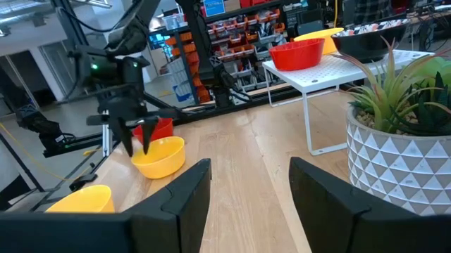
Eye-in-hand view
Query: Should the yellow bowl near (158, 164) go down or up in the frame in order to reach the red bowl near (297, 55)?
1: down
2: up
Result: 2: up
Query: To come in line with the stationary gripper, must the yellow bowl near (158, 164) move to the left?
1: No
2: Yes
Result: 1: No
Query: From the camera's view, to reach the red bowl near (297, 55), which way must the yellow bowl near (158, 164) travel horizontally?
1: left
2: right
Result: 2: right
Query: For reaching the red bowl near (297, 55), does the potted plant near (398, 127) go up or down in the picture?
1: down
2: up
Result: 2: up
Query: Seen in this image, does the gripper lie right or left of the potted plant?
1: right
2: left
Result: 2: left
